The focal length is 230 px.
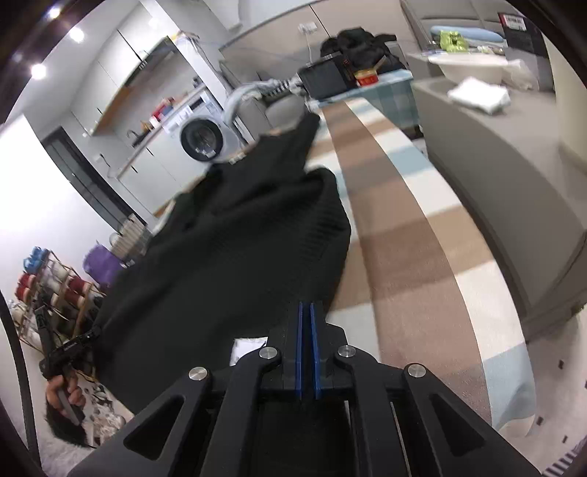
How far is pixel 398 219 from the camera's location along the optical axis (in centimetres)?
18.2

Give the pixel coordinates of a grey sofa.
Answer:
(514, 206)

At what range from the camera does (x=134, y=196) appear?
2.409 metres

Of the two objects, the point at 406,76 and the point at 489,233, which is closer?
the point at 489,233

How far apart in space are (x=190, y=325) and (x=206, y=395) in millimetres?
178

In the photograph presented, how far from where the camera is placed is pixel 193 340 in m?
0.196

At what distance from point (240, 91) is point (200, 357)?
1.964m

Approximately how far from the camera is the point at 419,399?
0.170ft

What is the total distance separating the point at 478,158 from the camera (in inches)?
6.43

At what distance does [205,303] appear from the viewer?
22.1cm

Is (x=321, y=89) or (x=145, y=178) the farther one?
(x=145, y=178)

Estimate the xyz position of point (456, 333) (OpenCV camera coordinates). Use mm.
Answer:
(94, 49, 108)

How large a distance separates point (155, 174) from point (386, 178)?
9.560ft

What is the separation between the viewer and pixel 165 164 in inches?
83.07

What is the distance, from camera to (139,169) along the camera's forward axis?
6.963ft

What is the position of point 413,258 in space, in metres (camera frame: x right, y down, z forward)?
(0.082, 0.003, 0.154)

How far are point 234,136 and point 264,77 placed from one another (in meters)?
0.791

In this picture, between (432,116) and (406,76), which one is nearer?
(432,116)
